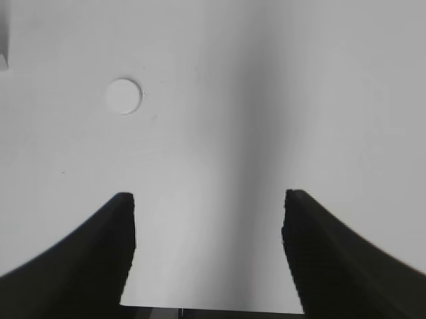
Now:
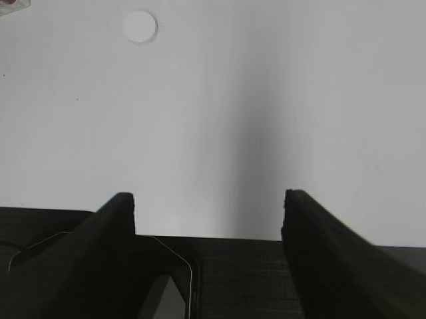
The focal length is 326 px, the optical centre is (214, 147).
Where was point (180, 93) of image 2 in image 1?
[167, 166]
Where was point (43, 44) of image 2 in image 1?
[24, 115]
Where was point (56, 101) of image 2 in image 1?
[41, 175]
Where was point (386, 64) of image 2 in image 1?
[378, 137]
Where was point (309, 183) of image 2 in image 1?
hidden
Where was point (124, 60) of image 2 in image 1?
[109, 132]
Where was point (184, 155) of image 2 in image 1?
[172, 230]
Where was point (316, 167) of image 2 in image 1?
hidden
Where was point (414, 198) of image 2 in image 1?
hidden
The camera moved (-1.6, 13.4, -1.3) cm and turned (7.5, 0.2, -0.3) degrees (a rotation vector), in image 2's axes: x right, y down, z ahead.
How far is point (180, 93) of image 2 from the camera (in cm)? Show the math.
Same point in image 1: (167, 166)
Lens distortion: small
Corrected for the turn = (167, 166) rotated by (-7.5, -0.2, 0.3) degrees = (165, 209)
Parallax in y = 209 - 93 = 116 px
Pixels from centre = 209 - 147 = 62 px
Depth = (focal length × move down - pixels from centre × move ahead) / parallax = (326 × 13.4 - 62 × (-1.3)) / 116 = (4368.4 - (-80.6)) / 116 = 4449 / 116 = 38.4 cm
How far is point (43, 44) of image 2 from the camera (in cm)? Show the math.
Same point in image 1: (24, 115)
Lens distortion: small
Corrected for the turn = (24, 115) rotated by (-7.5, -0.2, 0.3) degrees = (23, 157)
Parallax in y = 157 - 44 = 113 px
Pixels from centre = 157 - 147 = 10 px
Depth = (focal length × move down - pixels from centre × move ahead) / parallax = (326 × 13.4 - 10 × (-1.3)) / 113 = (4368.4 - (-13)) / 113 = 4381.4 / 113 = 38.8 cm
